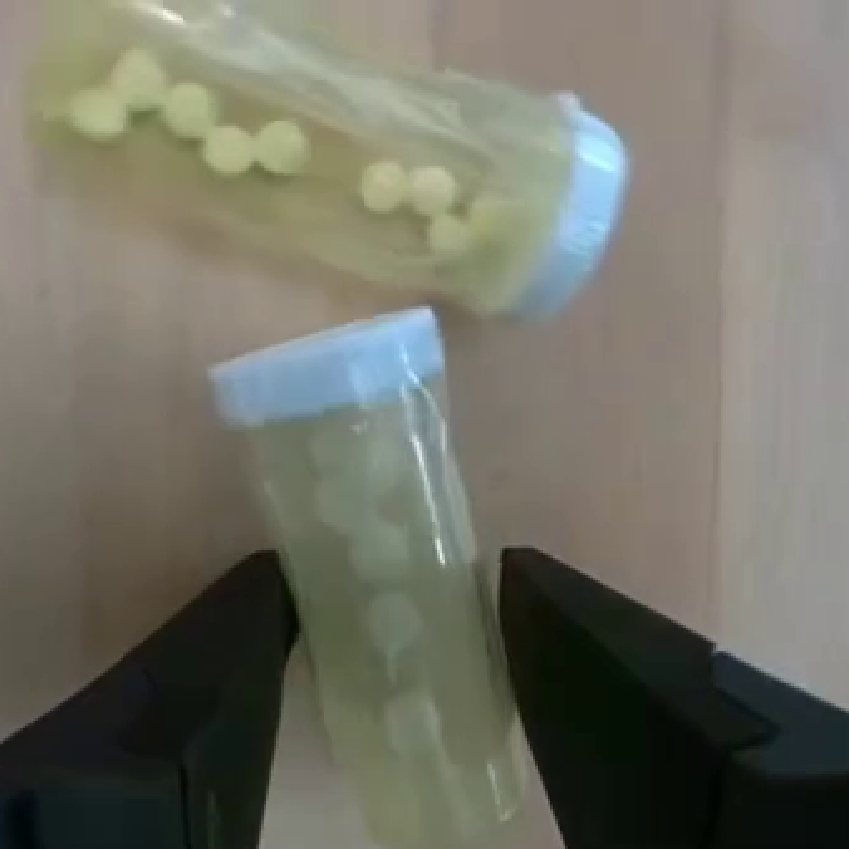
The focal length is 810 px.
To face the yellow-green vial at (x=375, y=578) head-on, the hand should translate 0 cm to the left and 1 cm up.
